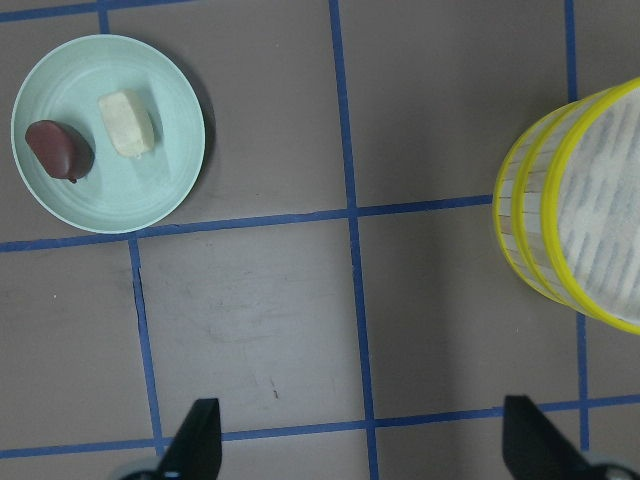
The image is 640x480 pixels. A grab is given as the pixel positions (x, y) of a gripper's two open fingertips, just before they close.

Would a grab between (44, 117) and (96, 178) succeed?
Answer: Yes

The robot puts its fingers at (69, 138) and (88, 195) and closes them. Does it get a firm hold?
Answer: No

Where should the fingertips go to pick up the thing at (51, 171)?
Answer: [[68, 194], [74, 113]]

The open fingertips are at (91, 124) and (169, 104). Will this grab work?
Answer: Yes

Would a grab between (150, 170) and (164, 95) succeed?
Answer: No

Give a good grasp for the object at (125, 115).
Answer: [[115, 159], [147, 89]]

